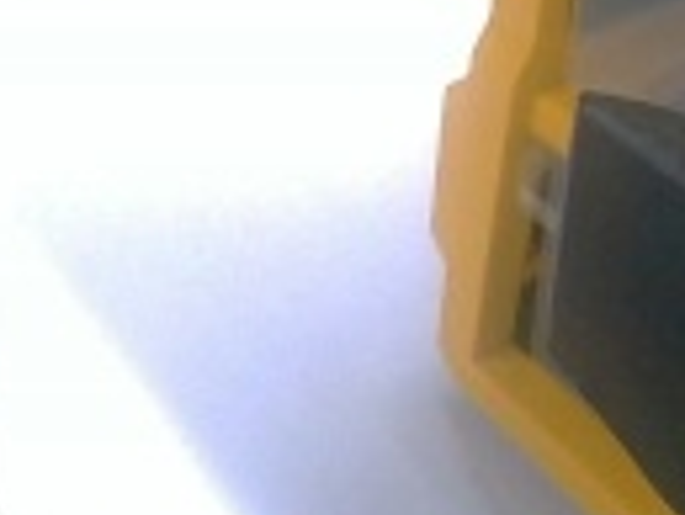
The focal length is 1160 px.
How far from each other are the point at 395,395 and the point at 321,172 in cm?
10.5

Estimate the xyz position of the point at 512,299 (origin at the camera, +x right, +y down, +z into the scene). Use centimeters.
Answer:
(4.6, 1.1, 34.3)

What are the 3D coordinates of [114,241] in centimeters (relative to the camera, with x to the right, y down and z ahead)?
(-8.3, -0.6, 41.7)

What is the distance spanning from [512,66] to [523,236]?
58 mm

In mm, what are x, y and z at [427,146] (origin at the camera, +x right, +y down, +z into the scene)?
(31, -44, 458)

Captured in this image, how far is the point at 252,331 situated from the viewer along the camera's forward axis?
1.284 ft

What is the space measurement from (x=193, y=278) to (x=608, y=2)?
0.631ft

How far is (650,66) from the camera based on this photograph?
10.26 inches

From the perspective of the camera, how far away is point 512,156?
11.68 inches

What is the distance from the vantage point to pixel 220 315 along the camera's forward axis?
0.39 meters

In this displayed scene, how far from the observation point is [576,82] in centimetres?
28.1

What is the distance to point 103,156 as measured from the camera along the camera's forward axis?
1.472 ft

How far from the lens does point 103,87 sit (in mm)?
479

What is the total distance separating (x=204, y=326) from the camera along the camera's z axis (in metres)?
0.39

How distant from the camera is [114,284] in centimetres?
40.2

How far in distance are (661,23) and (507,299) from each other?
0.11 meters
